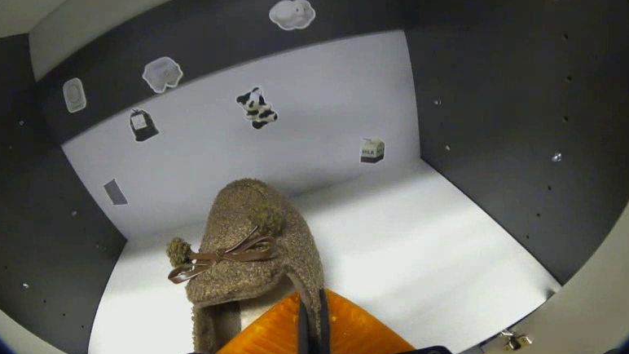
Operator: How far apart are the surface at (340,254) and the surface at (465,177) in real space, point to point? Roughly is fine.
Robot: Approx. 18 cm
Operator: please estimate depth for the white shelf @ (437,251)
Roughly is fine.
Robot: Approx. 22 cm
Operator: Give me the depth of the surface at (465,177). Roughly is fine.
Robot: Approx. 27 cm
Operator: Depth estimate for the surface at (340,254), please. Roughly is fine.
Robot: Approx. 26 cm
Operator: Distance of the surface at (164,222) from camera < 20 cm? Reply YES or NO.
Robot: NO
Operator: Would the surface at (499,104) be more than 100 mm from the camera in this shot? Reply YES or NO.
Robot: YES
